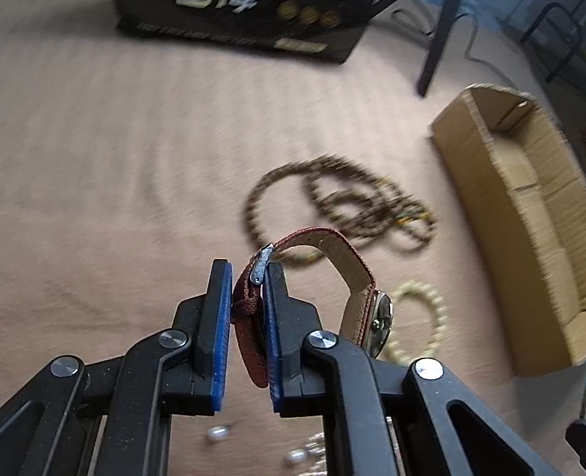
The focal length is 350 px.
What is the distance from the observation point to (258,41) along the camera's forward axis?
28.0cm

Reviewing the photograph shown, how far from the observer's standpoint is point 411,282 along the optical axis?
0.244m

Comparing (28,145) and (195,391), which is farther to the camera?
(28,145)

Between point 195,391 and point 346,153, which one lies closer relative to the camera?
point 195,391

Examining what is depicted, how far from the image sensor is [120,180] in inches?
8.13

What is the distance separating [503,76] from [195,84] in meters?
0.487

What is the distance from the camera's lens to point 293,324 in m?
0.093

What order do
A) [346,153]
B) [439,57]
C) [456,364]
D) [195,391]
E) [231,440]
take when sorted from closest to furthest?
[195,391]
[231,440]
[456,364]
[346,153]
[439,57]

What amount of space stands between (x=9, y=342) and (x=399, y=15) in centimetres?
56.6

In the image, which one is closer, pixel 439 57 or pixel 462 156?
pixel 462 156

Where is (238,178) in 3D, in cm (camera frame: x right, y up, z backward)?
(-3.7, 4.1, -23.5)

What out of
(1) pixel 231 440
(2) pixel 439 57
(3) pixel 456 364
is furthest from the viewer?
(2) pixel 439 57

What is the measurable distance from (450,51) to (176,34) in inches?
15.08

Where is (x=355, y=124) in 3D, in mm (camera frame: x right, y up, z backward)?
(56, 97, -291)

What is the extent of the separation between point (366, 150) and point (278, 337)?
0.748 ft

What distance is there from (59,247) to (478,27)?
2.398 feet

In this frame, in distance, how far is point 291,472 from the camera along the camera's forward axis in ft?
0.581

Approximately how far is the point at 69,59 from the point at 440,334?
37.6 cm

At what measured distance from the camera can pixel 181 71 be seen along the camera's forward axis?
255 millimetres

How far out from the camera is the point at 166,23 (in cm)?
24.9

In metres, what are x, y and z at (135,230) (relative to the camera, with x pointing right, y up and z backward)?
(-0.096, 0.003, -0.199)

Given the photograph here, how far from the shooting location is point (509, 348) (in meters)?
0.252

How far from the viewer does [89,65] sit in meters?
0.230
